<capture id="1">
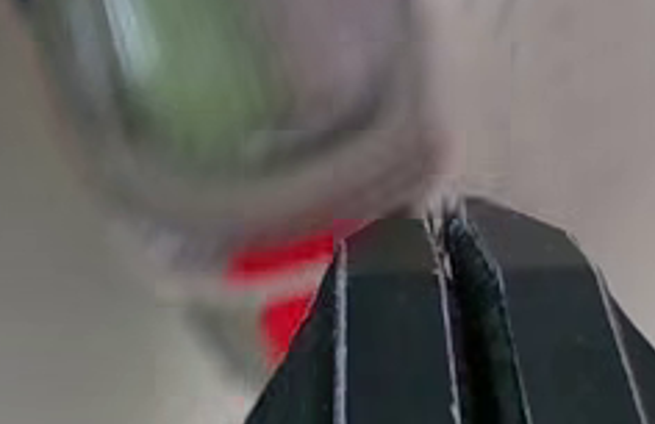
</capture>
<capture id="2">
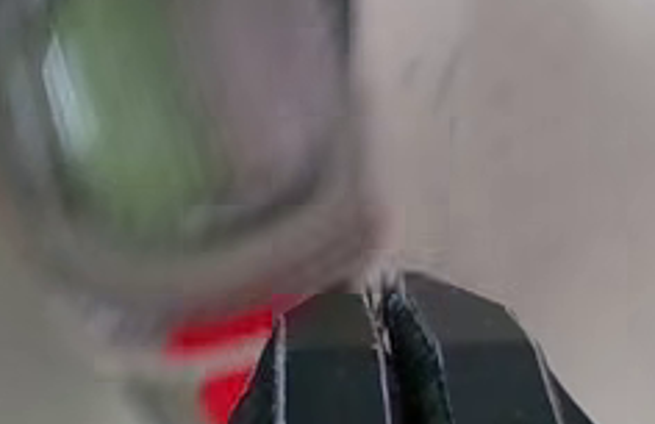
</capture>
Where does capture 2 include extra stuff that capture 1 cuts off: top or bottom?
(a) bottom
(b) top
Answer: b
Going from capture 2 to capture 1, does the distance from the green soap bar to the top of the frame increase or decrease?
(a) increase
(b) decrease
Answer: b
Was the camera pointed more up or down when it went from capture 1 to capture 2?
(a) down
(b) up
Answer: b
